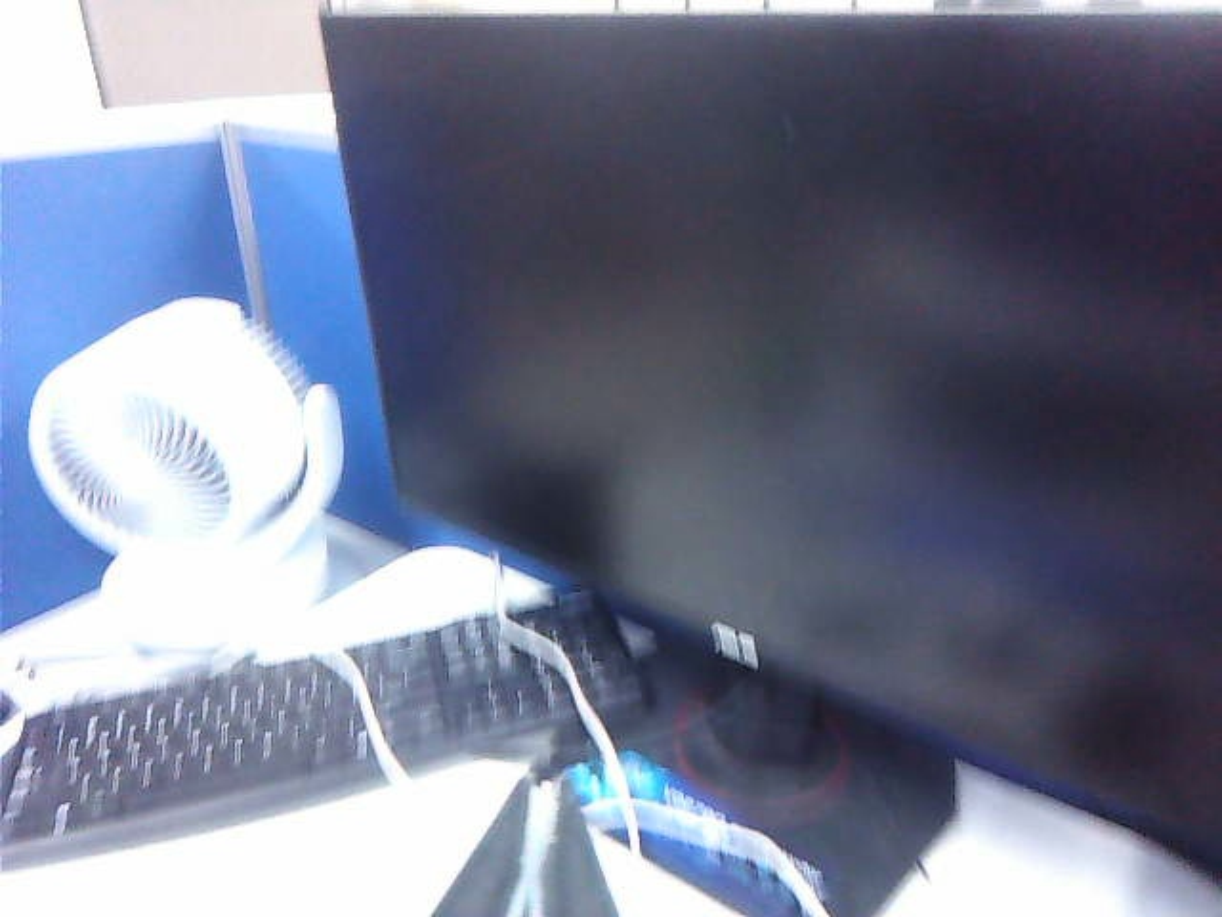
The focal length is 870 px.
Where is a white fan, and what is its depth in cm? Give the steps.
Position in the image: (188, 447)
Edge pixels: (126, 323), (280, 611)
Size in the image = √((280 − 126)² + (611 − 323)²) = 327 px
Real size ≈ 29.4 cm
Distance = focal length × real size / size in the image = 870 × 29.4 / 327 = 78.2 cm
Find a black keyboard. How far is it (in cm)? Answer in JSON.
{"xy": [197, 753], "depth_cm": 61.0}
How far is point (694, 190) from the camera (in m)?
0.435
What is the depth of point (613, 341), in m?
0.502
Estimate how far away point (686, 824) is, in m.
0.574
